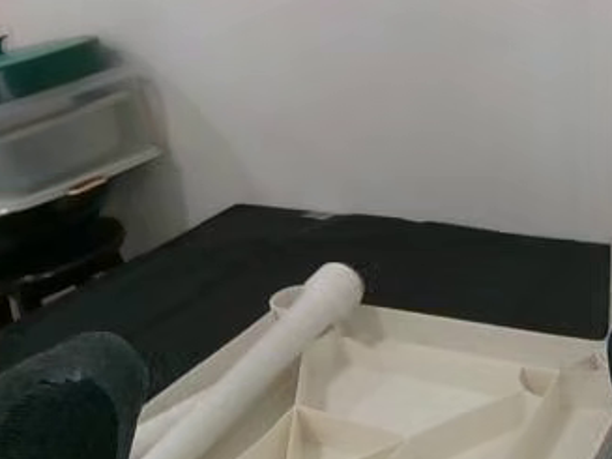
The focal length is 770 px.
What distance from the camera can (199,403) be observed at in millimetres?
581

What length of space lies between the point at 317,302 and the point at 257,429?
0.414 feet

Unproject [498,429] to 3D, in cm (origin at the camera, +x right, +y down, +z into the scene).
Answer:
(13.7, 14.4, 53.1)

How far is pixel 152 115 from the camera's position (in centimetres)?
114.4

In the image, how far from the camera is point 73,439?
75mm

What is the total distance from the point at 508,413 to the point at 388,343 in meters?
0.16

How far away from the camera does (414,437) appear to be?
520mm

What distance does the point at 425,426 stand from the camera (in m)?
0.56

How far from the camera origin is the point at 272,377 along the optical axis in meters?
0.60

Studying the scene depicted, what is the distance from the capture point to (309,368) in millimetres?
627

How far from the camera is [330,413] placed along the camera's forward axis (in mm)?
590

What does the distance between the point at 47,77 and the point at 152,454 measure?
652mm

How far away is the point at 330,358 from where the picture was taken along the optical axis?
2.134 ft

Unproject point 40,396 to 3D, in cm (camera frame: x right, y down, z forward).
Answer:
(-2.7, 1.7, 7.6)

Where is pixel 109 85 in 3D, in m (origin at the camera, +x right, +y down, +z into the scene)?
(-0.285, -0.206, 1.100)

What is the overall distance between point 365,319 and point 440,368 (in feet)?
0.31
